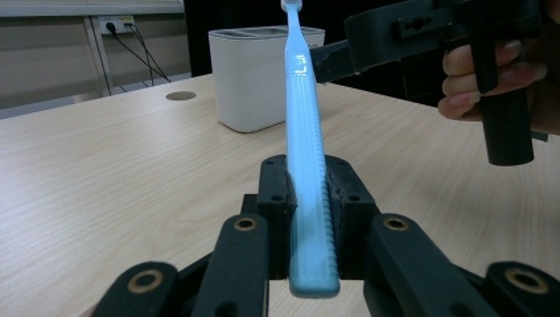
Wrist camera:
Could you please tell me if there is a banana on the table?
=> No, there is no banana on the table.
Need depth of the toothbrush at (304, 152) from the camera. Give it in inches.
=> Around 3.5 in.
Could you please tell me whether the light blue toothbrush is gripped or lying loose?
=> Gripped by the jaws
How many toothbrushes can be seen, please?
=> There is one toothbrush in view.
